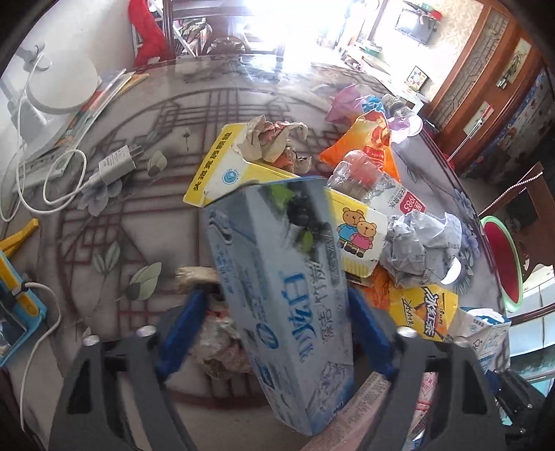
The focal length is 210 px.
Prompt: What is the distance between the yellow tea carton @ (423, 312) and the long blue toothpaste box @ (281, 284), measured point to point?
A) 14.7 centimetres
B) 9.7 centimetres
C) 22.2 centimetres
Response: A

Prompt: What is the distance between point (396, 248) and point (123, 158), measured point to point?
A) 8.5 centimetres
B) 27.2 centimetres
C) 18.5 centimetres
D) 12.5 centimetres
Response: B

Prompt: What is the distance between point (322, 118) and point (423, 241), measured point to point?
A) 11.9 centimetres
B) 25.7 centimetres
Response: B

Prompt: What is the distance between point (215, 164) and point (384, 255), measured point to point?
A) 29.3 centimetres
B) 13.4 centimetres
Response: B

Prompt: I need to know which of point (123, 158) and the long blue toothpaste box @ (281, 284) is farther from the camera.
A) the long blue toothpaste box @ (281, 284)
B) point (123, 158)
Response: B

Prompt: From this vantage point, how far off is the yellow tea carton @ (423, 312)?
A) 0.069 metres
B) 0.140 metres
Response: B

